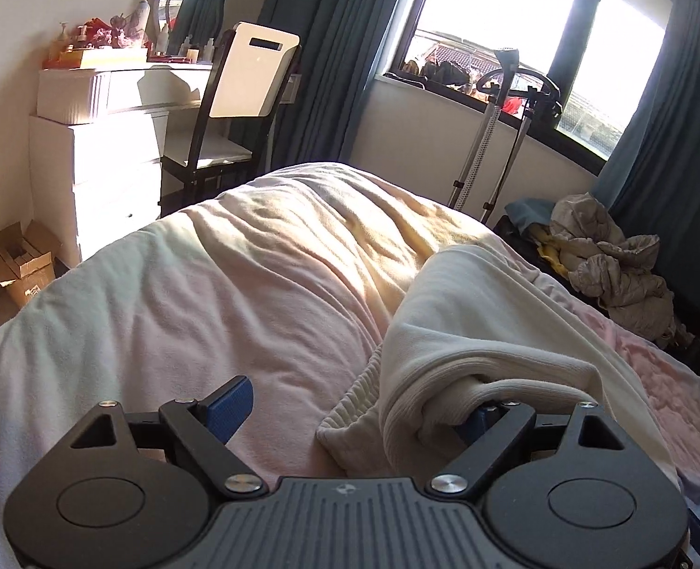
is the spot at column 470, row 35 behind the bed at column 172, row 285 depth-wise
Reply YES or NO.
YES.

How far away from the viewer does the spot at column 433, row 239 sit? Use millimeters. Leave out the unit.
435

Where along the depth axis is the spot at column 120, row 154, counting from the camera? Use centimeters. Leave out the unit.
77.2

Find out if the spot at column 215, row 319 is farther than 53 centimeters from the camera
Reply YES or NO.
NO.

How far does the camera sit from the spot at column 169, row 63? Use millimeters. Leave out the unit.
765

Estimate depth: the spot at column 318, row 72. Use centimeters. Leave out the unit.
145.4

